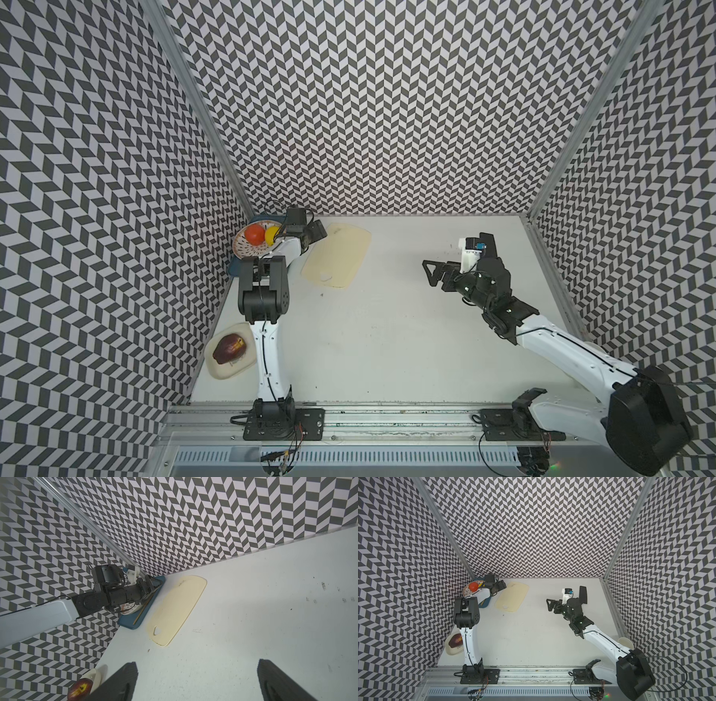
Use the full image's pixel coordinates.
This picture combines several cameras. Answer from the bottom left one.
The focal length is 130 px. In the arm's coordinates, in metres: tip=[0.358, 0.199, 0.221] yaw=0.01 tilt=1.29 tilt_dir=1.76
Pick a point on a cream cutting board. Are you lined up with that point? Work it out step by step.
Cream cutting board: pixel (176, 610)
Going straight down, the gripper lands at: (248, 699)
Gap right in the picture ≈ -0.165 m
Gap up in the picture ≈ 0.241 m
Picture right, in the arm's axes = (cos(yaw), sin(yaw)) = (cos(0.01), sin(0.01)) = (1.000, 0.010)
Picture up, in the arm's axes = (-sin(yaw), cos(yaw)) = (-0.010, 1.000)
Move = gap right × picture right + gap up × picture up = -0.165 × (1.000, 0.010) + 0.241 × (-0.010, 1.000) = (-0.167, 0.239) m
Goal = tip + move = (0.358, 0.199) + (-0.167, 0.239) = (0.191, 0.438) m
Length of the move = √((-0.167)² + 0.239²) = 0.292 m
Lined up (within 0.02 m)? 0.292 ≥ 0.02, so no
